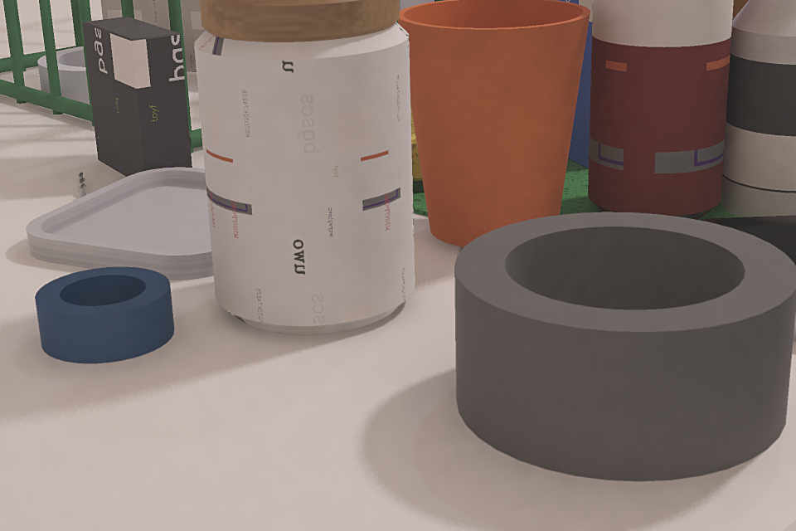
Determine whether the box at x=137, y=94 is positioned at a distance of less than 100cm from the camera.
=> yes
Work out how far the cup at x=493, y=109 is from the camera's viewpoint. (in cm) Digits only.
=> 52.8
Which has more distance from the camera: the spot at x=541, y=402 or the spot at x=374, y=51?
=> spot at x=374, y=51
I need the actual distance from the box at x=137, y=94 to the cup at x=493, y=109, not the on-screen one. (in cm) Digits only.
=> 21.3
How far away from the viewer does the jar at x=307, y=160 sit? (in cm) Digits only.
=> 45.2
